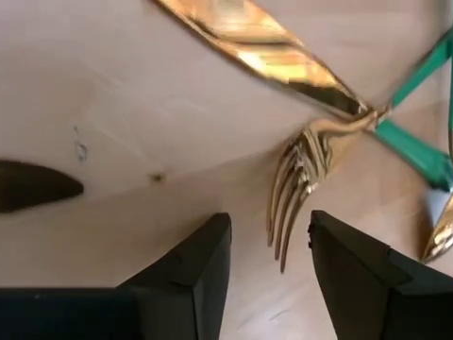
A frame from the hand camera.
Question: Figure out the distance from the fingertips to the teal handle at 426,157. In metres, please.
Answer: 0.112 m

